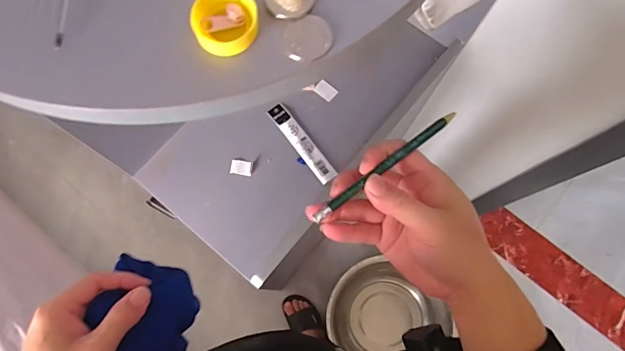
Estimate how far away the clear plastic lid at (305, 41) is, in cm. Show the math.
Endpoints: (282, 38), (333, 38)
True size ≈ 2.5 cm
Size in the image = 333 − 282 = 51 px
Focal length ≈ 410 px
Depth = focal length × true size / size in the image = 410 × 2.5 / 51 = 20.1 cm
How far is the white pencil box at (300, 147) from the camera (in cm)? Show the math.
Endpoints: (273, 106), (331, 180)
True size ≈ 15.5 cm
Size in the image = √((331 − 273)² + (180 − 106)²) = 94 px
Depth = focal length × true size / size in the image = 410 × 15.5 / 94 = 67.6 cm
